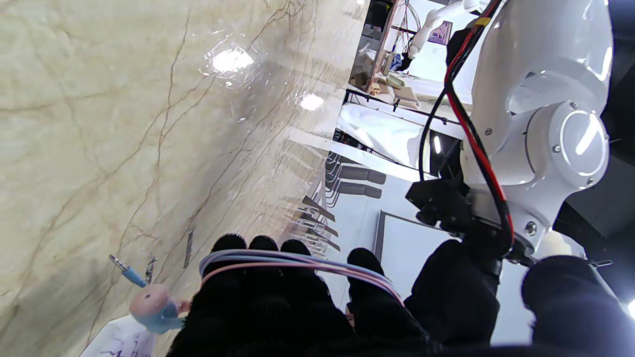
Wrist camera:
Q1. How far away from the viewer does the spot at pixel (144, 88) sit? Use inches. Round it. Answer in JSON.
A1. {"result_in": 7}

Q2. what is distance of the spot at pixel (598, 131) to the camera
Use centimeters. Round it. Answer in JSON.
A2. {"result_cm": 22}

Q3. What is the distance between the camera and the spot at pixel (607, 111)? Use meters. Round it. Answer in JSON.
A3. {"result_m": 3.03}

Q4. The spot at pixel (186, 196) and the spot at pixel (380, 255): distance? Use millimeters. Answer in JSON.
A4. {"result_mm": 791}

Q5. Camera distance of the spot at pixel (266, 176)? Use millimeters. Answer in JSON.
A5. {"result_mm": 454}

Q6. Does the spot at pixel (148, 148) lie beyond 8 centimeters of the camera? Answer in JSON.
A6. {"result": true}

